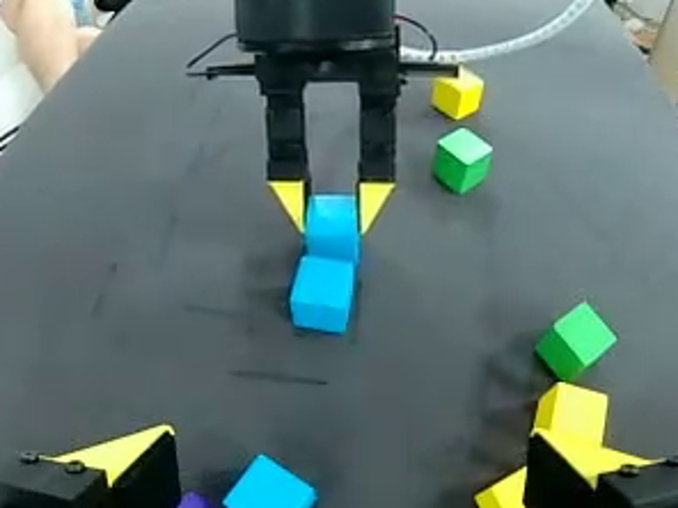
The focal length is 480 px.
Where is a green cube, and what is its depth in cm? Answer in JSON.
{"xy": [461, 156], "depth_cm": 32.2}
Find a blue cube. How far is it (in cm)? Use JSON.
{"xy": [269, 495], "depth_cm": 19.4}
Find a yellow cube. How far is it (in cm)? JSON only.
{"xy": [456, 94], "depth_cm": 37.3}
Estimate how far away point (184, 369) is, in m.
0.259
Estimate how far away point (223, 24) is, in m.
0.495
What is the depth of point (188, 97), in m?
0.409
